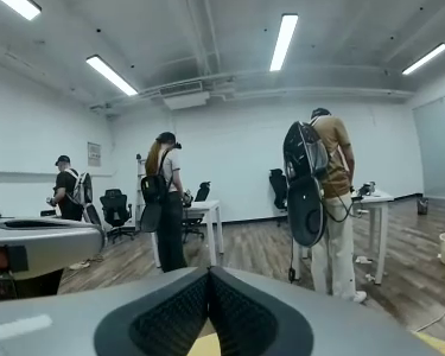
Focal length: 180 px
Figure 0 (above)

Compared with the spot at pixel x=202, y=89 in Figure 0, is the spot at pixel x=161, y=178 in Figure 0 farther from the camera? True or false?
false
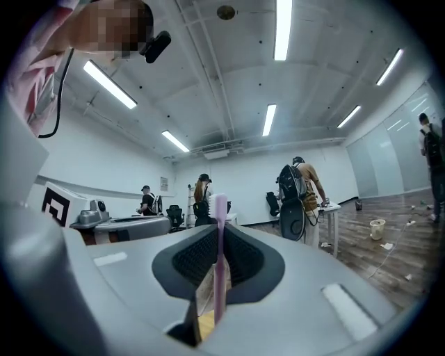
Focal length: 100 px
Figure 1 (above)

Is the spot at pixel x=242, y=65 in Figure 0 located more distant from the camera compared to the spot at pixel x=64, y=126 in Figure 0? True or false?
true
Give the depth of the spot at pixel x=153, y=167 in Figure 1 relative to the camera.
Roughly 3.48 m.
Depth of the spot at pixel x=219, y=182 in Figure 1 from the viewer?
I'd estimate 4.05 m.
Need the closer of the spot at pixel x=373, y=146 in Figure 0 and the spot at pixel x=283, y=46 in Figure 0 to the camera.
The spot at pixel x=283, y=46 in Figure 0, it seems.
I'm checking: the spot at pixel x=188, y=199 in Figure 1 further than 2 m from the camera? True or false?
true
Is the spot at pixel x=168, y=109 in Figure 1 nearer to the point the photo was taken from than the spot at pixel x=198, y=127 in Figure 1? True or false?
true
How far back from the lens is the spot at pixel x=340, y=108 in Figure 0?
It's roughly 3.62 m from the lens.
